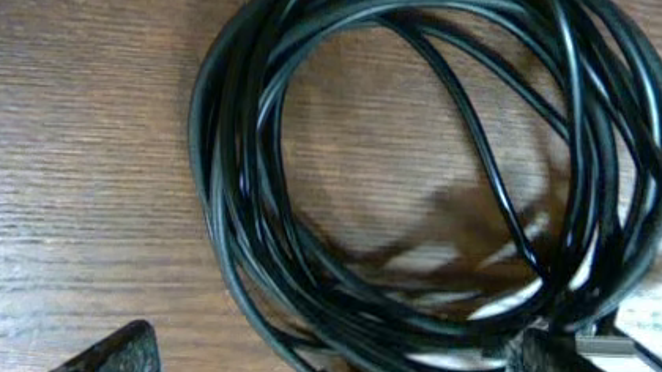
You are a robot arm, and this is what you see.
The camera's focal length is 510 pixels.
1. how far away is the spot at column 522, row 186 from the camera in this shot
13.8 cm.
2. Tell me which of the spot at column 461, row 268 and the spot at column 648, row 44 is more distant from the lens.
The spot at column 461, row 268.
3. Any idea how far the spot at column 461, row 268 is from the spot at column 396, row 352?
3.0 cm.
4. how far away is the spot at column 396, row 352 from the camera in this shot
14.3 cm.
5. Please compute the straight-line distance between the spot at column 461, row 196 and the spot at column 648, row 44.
5.7 cm.
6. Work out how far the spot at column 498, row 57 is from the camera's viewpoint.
12.4 cm.
